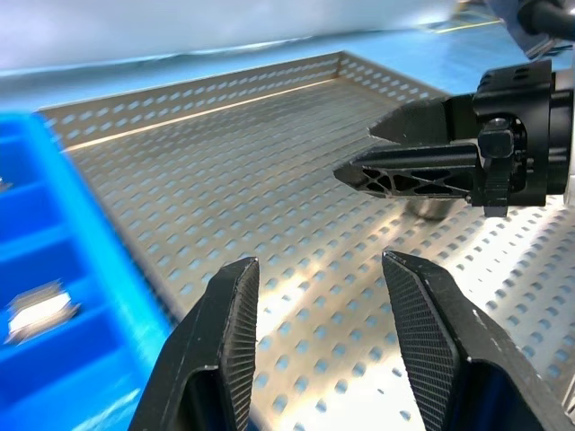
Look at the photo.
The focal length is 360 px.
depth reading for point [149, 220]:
26 centimeters
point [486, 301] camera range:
24 centimeters
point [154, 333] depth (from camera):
13 centimeters
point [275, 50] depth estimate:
56 centimeters
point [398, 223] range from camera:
29 centimeters
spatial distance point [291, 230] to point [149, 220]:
11 centimeters
